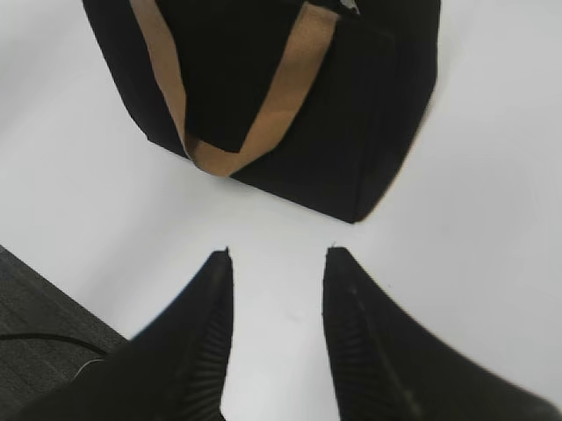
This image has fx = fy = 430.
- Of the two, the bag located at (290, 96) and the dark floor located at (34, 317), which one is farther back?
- the dark floor
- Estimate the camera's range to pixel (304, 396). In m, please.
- 0.337 m
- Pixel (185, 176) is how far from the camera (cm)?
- 42.6 cm
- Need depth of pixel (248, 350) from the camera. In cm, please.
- 35.5 cm
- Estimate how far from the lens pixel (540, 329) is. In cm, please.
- 33.3 cm
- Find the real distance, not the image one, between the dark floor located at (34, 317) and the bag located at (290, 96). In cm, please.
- 125.5 cm
